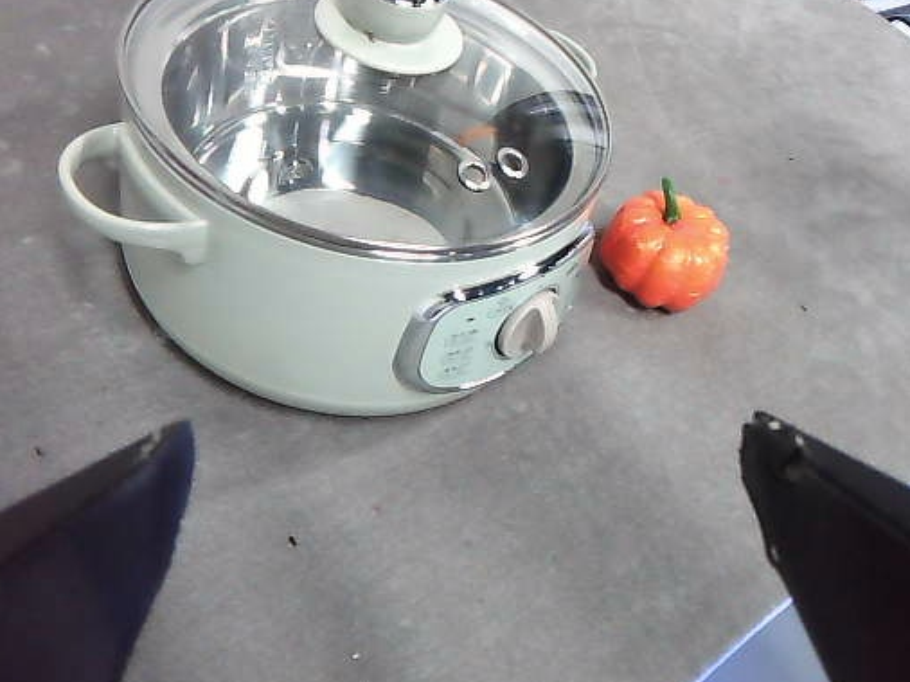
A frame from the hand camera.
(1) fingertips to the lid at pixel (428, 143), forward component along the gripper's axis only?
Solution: 392 millimeters
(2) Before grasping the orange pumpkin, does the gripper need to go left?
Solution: No
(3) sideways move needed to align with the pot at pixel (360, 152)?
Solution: 70 millimeters left
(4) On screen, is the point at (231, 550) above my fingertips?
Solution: No
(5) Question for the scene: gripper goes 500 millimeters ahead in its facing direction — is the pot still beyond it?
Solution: No
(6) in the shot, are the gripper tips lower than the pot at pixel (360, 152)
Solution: Yes
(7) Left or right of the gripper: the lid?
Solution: Left
